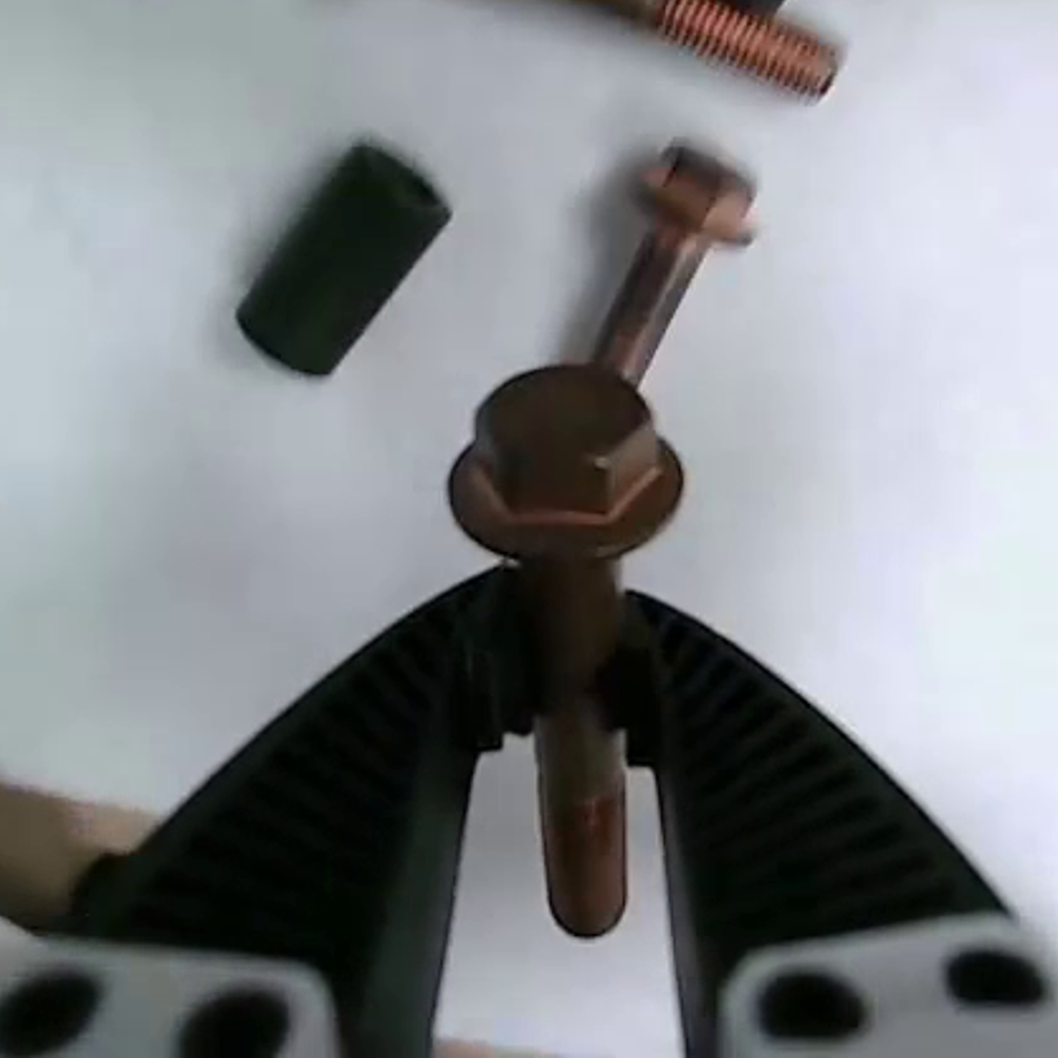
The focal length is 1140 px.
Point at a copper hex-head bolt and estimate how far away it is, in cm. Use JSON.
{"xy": [697, 196], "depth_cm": 17.0}
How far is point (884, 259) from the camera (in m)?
0.187
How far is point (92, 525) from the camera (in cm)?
20.1
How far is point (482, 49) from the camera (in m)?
0.172
